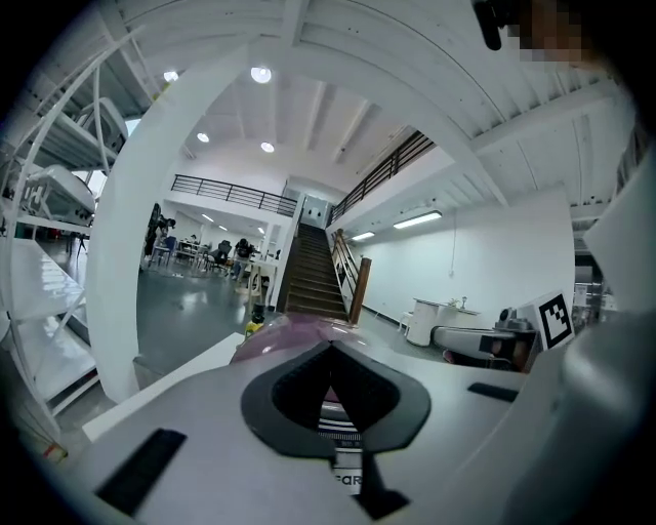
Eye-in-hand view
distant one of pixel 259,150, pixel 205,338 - pixel 259,150
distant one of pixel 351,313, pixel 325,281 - pixel 325,281
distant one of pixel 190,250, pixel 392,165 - pixel 190,250
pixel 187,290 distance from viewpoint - 2.16m
